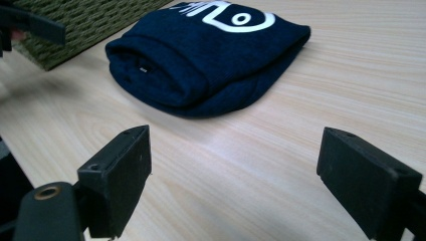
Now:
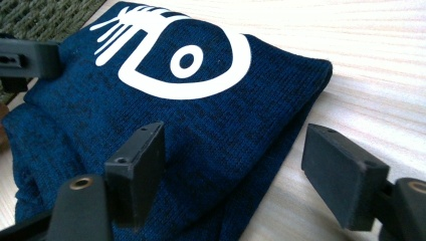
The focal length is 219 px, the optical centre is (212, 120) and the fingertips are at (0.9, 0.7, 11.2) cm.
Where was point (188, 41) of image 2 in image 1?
[242, 11]
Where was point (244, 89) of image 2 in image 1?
[271, 29]
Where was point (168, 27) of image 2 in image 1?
[230, 5]
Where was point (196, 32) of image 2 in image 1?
[246, 9]
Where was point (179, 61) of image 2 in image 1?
[237, 18]
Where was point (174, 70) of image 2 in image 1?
[234, 21]
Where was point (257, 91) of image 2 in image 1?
[277, 31]
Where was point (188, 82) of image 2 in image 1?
[242, 26]
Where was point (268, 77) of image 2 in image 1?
[282, 27]
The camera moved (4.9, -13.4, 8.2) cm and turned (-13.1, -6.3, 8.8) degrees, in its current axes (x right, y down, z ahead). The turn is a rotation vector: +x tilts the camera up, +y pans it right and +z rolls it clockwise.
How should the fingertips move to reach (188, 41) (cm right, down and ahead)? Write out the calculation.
Same point in image 1: (242, 11)
Lens distortion: small
Without the rotation = (242, 11) rotated by (13.1, 6.3, -8.8) degrees = (249, -70)
Parallax in y = -70 - 41 = -111 px
Pixels from centre = -70 - 120 = -190 px
Depth = (focal length * move down - pixels from centre * move ahead) / parallax = (219 * (-13.4) - (-190) * 8.2) / (-111) = (-2934.6 - (-1558)) / (-111) = -1376.6 / (-111) = 12.4 cm
Right of the camera = (x - centre x) * depth / focal length = (188 - 212) * 12.4 / 219 = -1.4 cm
Down from the camera = (y - centre y) * depth / focal length = (41 - 120) * 12.4 / 219 = -4.5 cm
Offset = (right, down, depth) - fingertips = (-1.4, -4.5, 12.4) - (0.9, 0.7, 11.2) = (-2.3, -5.2, 1.2) cm
Between the fingers? no
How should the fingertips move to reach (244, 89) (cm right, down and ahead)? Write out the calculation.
Same point in image 1: (271, 29)
Lens distortion: small
Without the rotation = (271, 29) rotated by (13.1, 6.3, -8.8) degrees = (287, -54)
Parallax in y = -54 - 89 = -143 px
Pixels from centre = -54 - 120 = -174 px
Depth = (focal length * move down - pixels from centre * move ahead) / parallax = (219 * (-13.4) - (-174) * 8.2) / (-143) = (-2934.6 - (-1426.8)) / (-143) = -1507.8 / (-143) = 10.5 cm
Right of the camera = (x - centre x) * depth / focal length = (244 - 212) * 10.5 / 219 = 1.5 cm
Down from the camera = (y - centre y) * depth / focal length = (89 - 120) * 10.5 / 219 = -1.5 cm
Offset = (right, down, depth) - fingertips = (1.5, -1.5, 10.5) - (0.9, 0.7, 11.2) = (0.6, -2.2, -0.7) cm
Between the fingers? no
